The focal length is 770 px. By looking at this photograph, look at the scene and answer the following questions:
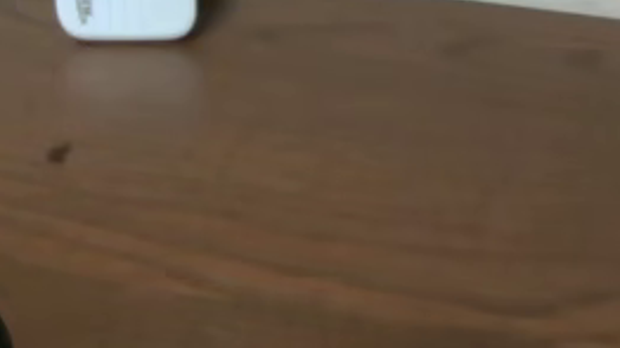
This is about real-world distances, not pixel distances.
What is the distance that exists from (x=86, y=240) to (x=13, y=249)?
3.0 centimetres

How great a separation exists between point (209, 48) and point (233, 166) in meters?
0.130

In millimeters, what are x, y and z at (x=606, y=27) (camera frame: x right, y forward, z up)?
(228, 562, 112)

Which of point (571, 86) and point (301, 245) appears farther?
point (571, 86)

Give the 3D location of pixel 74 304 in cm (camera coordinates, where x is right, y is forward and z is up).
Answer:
(-9.5, 33.3, -5.2)

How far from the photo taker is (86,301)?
1.096ft

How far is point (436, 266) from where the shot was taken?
355 mm

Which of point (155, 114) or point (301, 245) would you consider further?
point (155, 114)

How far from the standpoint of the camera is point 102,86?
46.8 centimetres

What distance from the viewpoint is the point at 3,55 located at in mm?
492

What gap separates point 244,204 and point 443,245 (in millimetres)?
99

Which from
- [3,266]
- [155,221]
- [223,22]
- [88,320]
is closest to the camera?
[88,320]

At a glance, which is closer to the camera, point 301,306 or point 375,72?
point 301,306

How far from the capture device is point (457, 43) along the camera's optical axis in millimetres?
531

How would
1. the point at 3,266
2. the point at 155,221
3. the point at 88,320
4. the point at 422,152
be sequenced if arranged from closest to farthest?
the point at 88,320, the point at 3,266, the point at 155,221, the point at 422,152

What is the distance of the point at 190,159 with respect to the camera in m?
0.415

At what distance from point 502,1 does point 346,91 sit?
18.0 cm

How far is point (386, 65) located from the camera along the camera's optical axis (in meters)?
0.502

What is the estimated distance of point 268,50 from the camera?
51.1 centimetres

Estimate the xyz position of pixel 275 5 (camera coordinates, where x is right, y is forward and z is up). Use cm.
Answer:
(-2.5, 56.4, 12.5)

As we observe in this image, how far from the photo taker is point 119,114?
44.5 cm

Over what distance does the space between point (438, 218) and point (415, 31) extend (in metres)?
0.203

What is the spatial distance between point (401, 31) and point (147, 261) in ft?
0.889
